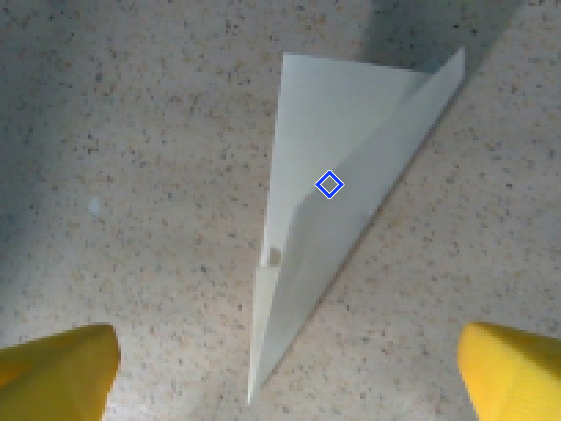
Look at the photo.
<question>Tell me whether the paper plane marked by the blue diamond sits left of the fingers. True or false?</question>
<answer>False.</answer>
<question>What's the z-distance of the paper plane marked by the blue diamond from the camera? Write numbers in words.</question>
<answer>Fourteen centimetres.</answer>
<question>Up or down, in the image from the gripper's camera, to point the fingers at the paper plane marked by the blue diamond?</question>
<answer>Up.</answer>
